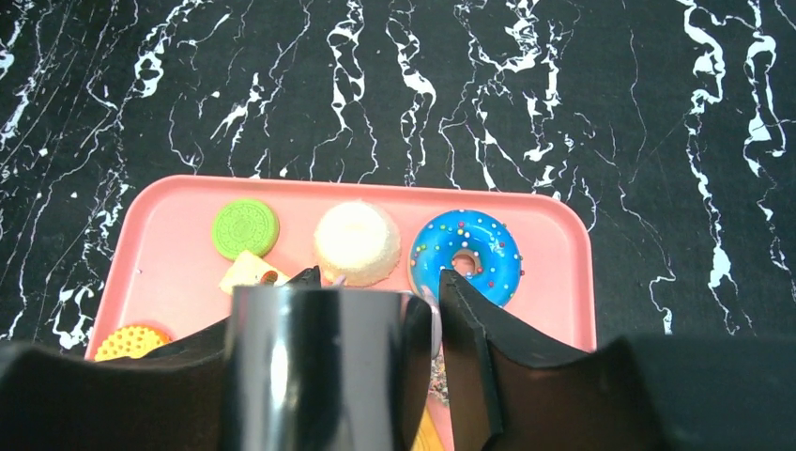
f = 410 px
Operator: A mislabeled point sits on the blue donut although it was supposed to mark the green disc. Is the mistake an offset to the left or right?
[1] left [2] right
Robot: 2
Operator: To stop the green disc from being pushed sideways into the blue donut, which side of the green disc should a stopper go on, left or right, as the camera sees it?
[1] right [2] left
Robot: 1
